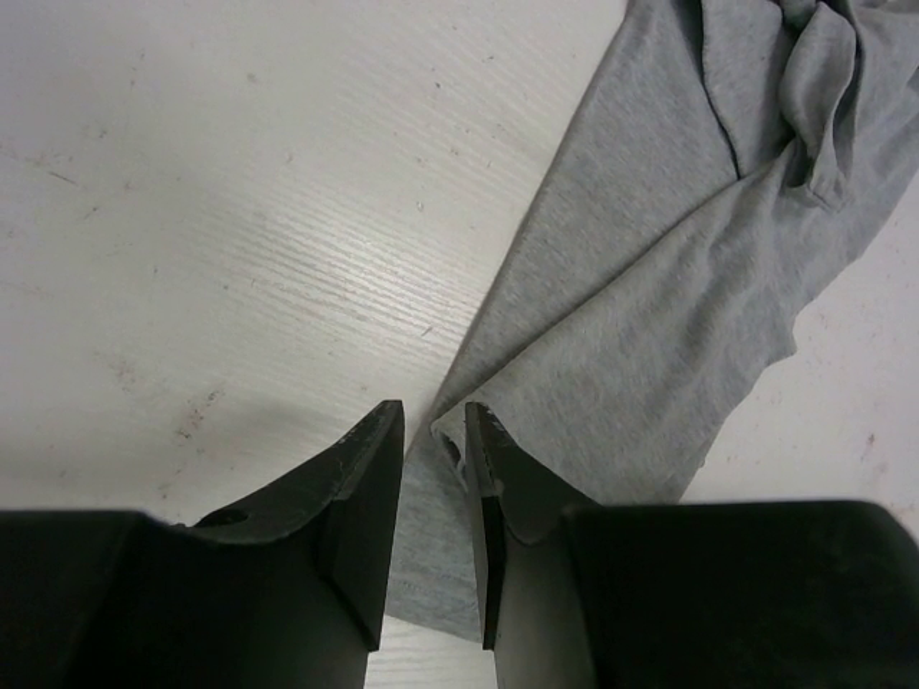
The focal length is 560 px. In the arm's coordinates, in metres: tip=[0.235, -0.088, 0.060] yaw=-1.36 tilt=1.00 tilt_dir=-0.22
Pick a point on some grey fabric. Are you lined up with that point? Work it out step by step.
Grey fabric: at (738, 154)
Spot straight below the gripper: (353, 400)
Gap right in the image ≈ 0.220 m
Gap up in the image ≈ 0.122 m
Image right, in the arm's axes = (cos(yaw), sin(yaw)) = (cos(-1.36), sin(-1.36)) = (0.209, -0.978)
Image up, in the arm's axes = (-sin(yaw), cos(yaw)) = (0.978, 0.209)
Move = gap right * image right + gap up * image up = 0.220 * (0.209, -0.978) + 0.122 * (0.978, 0.209) = (0.165, -0.190) m
Goal = tip + move = (0.235, -0.088) + (0.165, -0.190) = (0.400, -0.278) m
Distance to move = sqrt(0.165^2 + (-0.190)^2) = 0.252 m
Lined up (within 0.02 m)? 0.252 >= 0.02, so no
